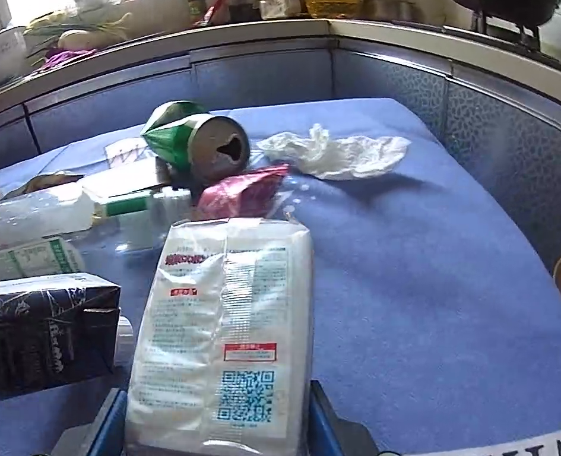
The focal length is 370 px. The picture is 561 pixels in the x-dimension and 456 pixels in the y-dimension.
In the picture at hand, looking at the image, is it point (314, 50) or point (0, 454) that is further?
point (314, 50)

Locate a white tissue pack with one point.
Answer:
(222, 338)

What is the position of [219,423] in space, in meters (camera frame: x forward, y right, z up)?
(0.091, -0.016, -0.055)

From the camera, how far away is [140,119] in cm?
77.1

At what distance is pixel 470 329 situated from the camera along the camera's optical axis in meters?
0.177

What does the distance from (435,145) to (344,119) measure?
0.358 ft

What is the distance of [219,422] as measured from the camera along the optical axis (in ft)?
0.301

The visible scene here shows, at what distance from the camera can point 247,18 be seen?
1.070m

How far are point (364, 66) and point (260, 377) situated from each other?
0.863m

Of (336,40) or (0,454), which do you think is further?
(336,40)

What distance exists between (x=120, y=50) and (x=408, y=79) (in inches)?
23.74

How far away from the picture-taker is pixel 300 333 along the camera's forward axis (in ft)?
0.366

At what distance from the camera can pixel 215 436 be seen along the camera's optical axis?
0.292 feet

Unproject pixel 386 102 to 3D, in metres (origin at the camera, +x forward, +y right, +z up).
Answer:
(0.475, 0.151, 0.178)

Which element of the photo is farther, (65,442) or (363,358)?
(363,358)

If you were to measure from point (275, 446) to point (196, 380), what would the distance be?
0.032m

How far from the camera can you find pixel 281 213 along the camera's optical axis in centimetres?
26.4

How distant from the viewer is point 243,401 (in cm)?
9.6
